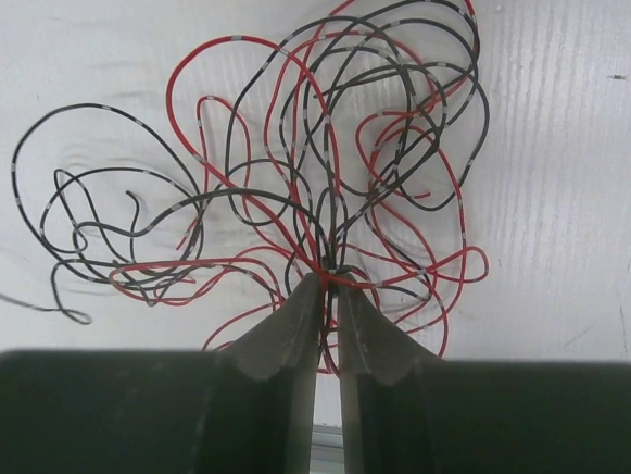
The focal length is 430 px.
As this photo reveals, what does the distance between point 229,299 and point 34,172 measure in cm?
13.1

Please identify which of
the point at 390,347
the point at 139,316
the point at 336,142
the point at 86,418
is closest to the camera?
the point at 86,418

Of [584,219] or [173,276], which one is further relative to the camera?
[173,276]

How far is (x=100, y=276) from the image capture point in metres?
0.257

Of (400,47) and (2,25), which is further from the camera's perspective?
(2,25)

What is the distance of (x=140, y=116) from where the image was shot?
0.691ft

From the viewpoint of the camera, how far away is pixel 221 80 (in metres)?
0.192

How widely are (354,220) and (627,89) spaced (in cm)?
11.4

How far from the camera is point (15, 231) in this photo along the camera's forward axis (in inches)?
10.37

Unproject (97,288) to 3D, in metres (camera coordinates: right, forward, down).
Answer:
(-0.131, 0.262, 0.031)

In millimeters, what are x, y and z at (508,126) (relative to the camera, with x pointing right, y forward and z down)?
(76, 163, -43)

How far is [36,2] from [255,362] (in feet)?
0.742

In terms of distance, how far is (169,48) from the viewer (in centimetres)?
19.4

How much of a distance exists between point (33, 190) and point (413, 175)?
8.41 inches

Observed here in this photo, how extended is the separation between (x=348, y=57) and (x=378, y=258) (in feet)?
0.292

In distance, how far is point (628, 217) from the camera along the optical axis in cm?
16.3

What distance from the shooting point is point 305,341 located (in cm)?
9.7

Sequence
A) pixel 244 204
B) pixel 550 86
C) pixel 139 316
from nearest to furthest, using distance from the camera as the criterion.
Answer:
pixel 550 86, pixel 244 204, pixel 139 316

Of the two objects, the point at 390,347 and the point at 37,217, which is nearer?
the point at 390,347

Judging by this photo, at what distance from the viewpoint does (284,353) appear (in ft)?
0.264

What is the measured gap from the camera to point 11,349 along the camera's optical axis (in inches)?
12.09

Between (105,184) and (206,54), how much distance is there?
9.3cm

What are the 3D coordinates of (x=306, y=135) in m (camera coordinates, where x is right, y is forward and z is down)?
(-0.003, 0.188, -0.045)
